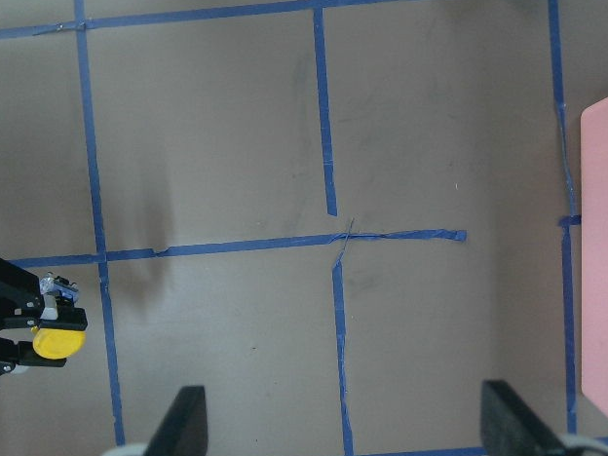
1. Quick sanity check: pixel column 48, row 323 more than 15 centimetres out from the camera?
Yes
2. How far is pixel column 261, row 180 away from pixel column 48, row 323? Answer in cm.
~22.8 centimetres
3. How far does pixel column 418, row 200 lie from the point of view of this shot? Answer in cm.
~46.0 centimetres
